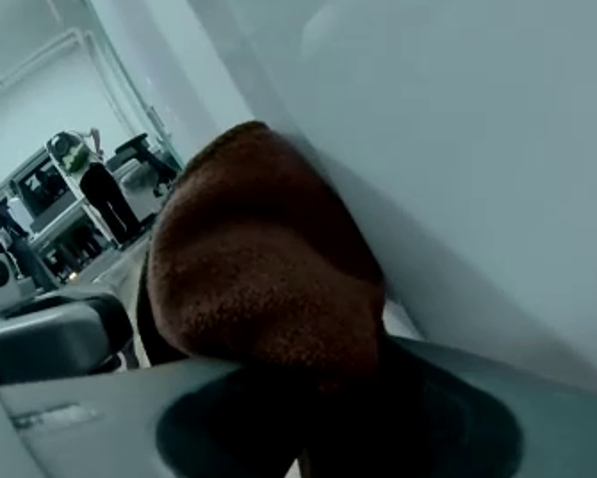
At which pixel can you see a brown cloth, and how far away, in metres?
(257, 261), 0.091 metres

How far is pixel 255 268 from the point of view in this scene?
91 millimetres

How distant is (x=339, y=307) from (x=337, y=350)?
14mm

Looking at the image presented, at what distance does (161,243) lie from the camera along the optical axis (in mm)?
95

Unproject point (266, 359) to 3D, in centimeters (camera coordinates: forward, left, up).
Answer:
(8.6, 1.1, -3.9)

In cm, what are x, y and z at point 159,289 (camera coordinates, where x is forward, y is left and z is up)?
(9.1, 4.8, -1.8)

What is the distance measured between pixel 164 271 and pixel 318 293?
0.053 meters

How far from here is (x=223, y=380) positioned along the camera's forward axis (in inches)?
3.05

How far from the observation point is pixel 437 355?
0.251 ft

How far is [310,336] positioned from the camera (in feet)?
0.282

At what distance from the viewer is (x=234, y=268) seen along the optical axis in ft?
0.300

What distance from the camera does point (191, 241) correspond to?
0.095m

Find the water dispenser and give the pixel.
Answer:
(576,63)

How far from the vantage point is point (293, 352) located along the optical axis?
84 mm
